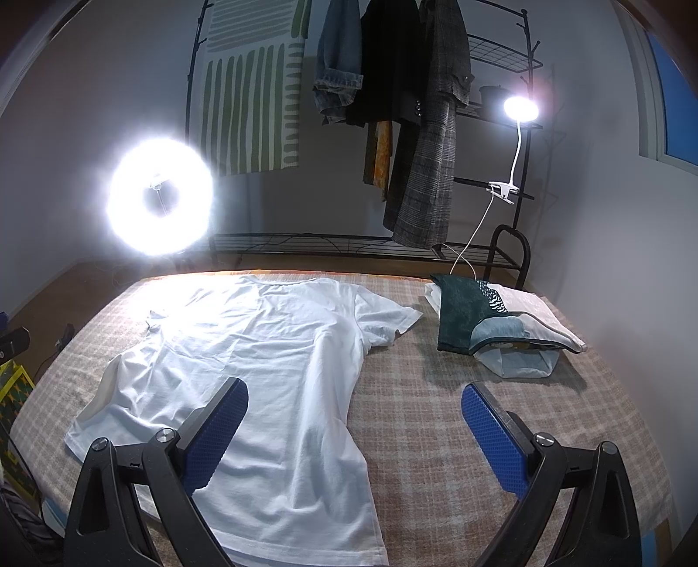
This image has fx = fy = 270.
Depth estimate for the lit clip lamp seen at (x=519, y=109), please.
53.0 centimetres.

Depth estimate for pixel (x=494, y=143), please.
117.7 centimetres.

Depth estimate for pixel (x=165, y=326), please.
41.1 centimetres.

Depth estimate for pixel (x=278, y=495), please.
19.8 centimetres.

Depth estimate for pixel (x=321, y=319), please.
45.4 centimetres.

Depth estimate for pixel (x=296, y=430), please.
26.8 centimetres.

